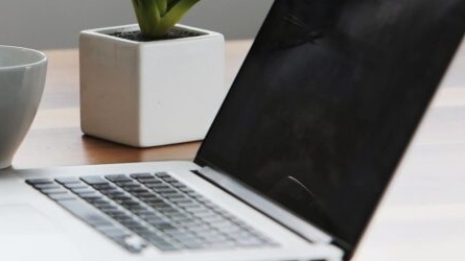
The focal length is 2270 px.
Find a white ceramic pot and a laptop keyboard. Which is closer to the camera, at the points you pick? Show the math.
White ceramic pot: pixel (149, 86), depth ~ 151.2 cm
Laptop keyboard: pixel (149, 212), depth ~ 131.4 cm
Compare the depths: 131.4 < 151.2
Answer: laptop keyboard
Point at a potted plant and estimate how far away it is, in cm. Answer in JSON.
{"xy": [159, 47], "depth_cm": 151.0}
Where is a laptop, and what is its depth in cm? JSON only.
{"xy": [261, 131], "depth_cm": 139.7}
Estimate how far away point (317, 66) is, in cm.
137.6
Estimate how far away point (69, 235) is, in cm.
126.4
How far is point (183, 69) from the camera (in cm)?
152.4
